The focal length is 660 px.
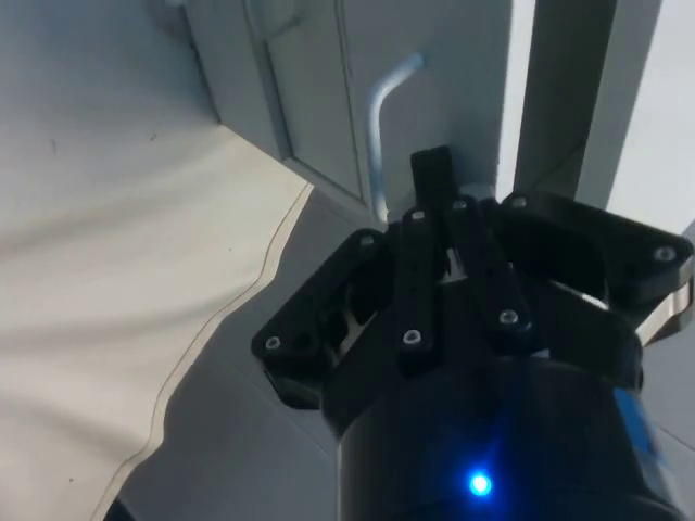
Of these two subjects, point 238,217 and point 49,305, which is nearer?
point 49,305

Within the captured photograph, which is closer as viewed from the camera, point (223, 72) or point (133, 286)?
point (223, 72)

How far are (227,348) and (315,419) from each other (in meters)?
0.29

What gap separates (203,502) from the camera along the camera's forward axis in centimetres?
140.0

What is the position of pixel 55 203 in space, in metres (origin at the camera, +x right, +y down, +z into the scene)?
(-0.217, -0.051, 0.491)

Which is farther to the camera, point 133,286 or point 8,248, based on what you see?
point 133,286

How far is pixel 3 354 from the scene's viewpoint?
0.53 m

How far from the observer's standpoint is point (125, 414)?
0.66 meters

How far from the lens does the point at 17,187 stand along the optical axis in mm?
464

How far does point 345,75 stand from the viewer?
14.73 inches

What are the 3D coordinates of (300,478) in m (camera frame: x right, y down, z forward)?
(-0.097, 0.402, 1.294)

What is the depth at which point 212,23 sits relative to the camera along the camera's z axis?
1.472ft

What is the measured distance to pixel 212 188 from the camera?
0.59m

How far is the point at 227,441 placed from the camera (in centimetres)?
140.6

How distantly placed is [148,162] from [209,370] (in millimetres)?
1011

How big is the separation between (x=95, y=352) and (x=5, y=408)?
82 mm

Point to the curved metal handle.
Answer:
(375, 132)

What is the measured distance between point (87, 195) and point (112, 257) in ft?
0.22
